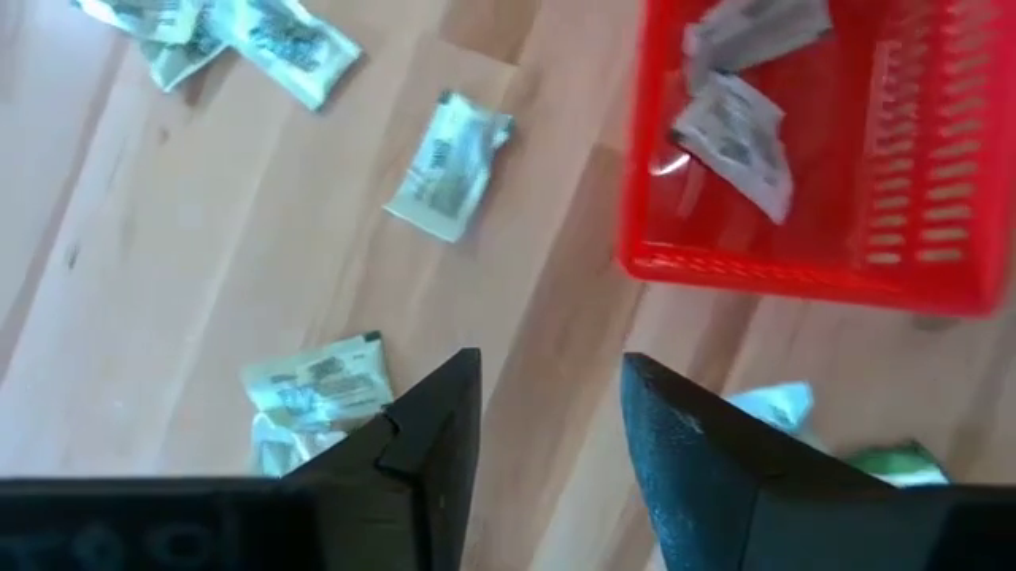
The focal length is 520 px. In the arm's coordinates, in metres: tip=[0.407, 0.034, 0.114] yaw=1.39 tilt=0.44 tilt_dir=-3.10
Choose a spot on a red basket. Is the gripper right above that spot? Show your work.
Red basket: at (894, 94)
Going straight down, the gripper lands at: (564, 356)
Offset right in the picture ~ 0.131 m
Offset up in the picture ~ 0.103 m
Picture right, in the arm's axes = (cos(yaw), sin(yaw)) = (cos(1.39), sin(1.39)) = (0.180, 0.984)
Picture up, in the arm's axes = (-sin(yaw), cos(yaw)) = (-0.984, 0.180)
Move = offset right * picture right + offset up * picture up = 0.131 * (0.180, 0.984) + 0.103 * (-0.984, 0.180) = (-0.078, 0.147) m
Target = tip + move = (0.407, 0.034) + (-0.078, 0.147) = (0.329, 0.181) m
Length of the move = sqrt((-0.078)**2 + 0.147**2) = 0.166 m
Lined up (within 0.02 m)? 0.166 >= 0.02, so no
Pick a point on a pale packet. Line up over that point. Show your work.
Pale packet: at (156, 29)
Going straight down, the gripper lands at: (564, 356)
Offset right in the picture ~ -0.186 m
Offset up in the picture ~ 0.151 m
Picture right, in the arm's axes = (cos(yaw), sin(yaw)) = (cos(1.39), sin(1.39)) = (0.180, 0.984)
Picture up, in the arm's axes = (-sin(yaw), cos(yaw)) = (-0.984, 0.180)
Move = offset right * picture right + offset up * picture up = -0.186 * (0.180, 0.984) + 0.151 * (-0.984, 0.180) = (-0.182, -0.156) m
Target = tip + move = (0.407, 0.034) + (-0.182, -0.156) = (0.225, -0.122) m
Length of the move = sqrt((-0.182)**2 + (-0.156)**2) = 0.240 m
Lined up already (within 0.02 m)? 0.240 >= 0.02, so no
